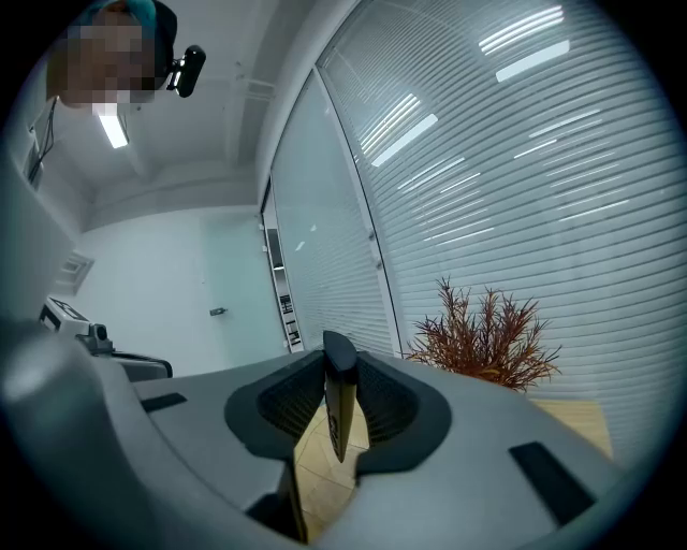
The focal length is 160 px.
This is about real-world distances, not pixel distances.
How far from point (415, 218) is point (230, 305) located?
92.16 inches

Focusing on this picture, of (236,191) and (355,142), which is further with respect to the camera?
(236,191)

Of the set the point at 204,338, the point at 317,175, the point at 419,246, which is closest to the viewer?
the point at 419,246

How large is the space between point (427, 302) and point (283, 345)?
7.559ft

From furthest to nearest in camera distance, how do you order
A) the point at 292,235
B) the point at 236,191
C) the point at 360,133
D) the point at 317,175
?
the point at 236,191
the point at 292,235
the point at 317,175
the point at 360,133

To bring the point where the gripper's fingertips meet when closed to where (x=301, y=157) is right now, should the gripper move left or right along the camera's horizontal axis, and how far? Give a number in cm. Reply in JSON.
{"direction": "left", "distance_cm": 25.8}

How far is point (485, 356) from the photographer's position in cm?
17.2

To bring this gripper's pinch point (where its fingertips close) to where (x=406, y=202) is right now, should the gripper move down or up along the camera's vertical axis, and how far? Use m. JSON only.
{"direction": "up", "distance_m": 0.239}

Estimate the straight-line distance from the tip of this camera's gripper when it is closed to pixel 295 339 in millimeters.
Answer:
2516

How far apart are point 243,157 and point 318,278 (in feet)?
9.609

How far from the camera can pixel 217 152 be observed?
190.3 cm

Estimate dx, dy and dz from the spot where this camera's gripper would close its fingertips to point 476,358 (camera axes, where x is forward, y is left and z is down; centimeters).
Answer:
(7.5, -20.0, 7.4)

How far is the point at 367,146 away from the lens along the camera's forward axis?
462mm

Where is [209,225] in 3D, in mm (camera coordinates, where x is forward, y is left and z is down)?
(1890, 1924, -668)

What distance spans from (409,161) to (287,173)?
106.2cm

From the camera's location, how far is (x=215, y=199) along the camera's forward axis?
77.90 inches

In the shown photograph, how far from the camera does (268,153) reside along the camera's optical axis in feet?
4.362

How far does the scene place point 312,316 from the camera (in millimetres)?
1062

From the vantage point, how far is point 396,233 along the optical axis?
0.446 m

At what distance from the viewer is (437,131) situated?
281mm

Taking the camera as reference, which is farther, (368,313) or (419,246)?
(368,313)

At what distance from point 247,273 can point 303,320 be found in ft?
4.449

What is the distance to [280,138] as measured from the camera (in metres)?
1.117

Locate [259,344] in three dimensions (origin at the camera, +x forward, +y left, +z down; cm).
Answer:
(198.5, 117.2, 100.9)

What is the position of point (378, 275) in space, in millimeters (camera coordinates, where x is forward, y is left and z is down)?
(515, -111, 13)

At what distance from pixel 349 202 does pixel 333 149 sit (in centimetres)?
27.5

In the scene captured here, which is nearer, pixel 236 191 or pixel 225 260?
pixel 225 260
